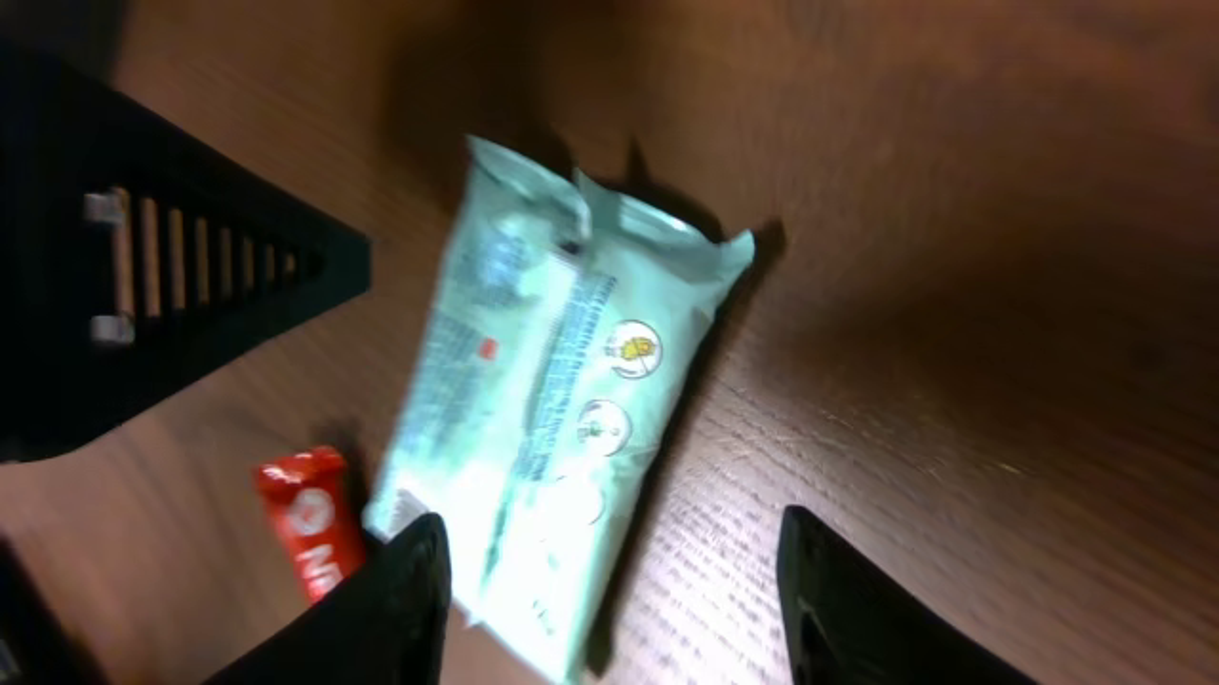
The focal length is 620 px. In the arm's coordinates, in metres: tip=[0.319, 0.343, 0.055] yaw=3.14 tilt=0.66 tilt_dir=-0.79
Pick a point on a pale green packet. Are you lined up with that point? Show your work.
Pale green packet: at (585, 284)
Going straight down, the gripper lands at: (732, 487)
Gap right in the picture: about -0.027 m
Gap up in the picture: about 0.049 m
Picture right, in the arm's axes = (cos(yaw), sin(yaw)) = (cos(3.14), sin(3.14)) = (-1.000, 0.002)
Picture up, in the arm's axes = (-sin(yaw), cos(yaw)) = (-0.002, -1.000)
Move = gap right * picture right + gap up * picture up = -0.027 * (-1.000, 0.002) + 0.049 * (-0.002, -1.000) = (0.027, -0.049) m
Goal = tip + move = (0.319, 0.343) + (0.027, -0.049) = (0.346, 0.294) m
Length of the move = sqrt(0.027^2 + (-0.049)^2) = 0.056 m
Lined up (within 0.02 m)? 0.056 >= 0.02, so no
